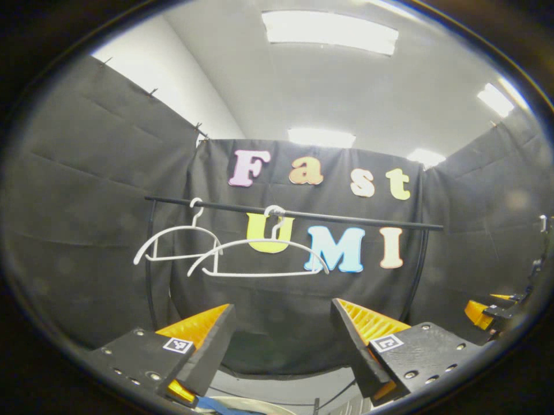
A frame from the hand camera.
<question>Guess how far the spot at pixel (360, 187) is from the lens. (in feet) A rough figure will do. Use a full sentence.</question>
<answer>From the viewpoint of this photo, the spot at pixel (360, 187) is 4 ft away.</answer>
<question>Guess how far the spot at pixel (365, 158) is from the lens. (in feet) A rough figure will do. Use a full sentence.</question>
<answer>From the viewpoint of this photo, the spot at pixel (365, 158) is 4 ft away.</answer>
<question>Guess how far the spot at pixel (228, 240) is from the lens. (in feet) A rough figure will do. Use a full sentence.</question>
<answer>From the viewpoint of this photo, the spot at pixel (228, 240) is 4 ft away.</answer>
<question>Guess how far the spot at pixel (202, 183) is from the lens. (in feet) A rough figure will do. Use a full sentence.</question>
<answer>From the viewpoint of this photo, the spot at pixel (202, 183) is 4 ft away.</answer>
<question>Guess how far the spot at pixel (149, 199) is from the lens. (in feet) A rough figure will do. Use a full sentence.</question>
<answer>From the viewpoint of this photo, the spot at pixel (149, 199) is 2 ft away.</answer>
<question>Guess how far the spot at pixel (317, 163) is from the lens. (in feet) A rough figure will do. Use a full sentence.</question>
<answer>From the viewpoint of this photo, the spot at pixel (317, 163) is 4 ft away.</answer>
<question>In this picture, how far from the camera is the spot at pixel (295, 109)? (in feet) A rough figure will do. Use a full sentence.</question>
<answer>From where the picture was taken, the spot at pixel (295, 109) is about 8 ft away.</answer>
<question>What's the length of the vector from the spot at pixel (360, 187) to the spot at pixel (228, 240)? (in feet) A rough figure will do. Use a full sentence.</question>
<answer>The spot at pixel (360, 187) and the spot at pixel (228, 240) are 3 ft apart.</answer>
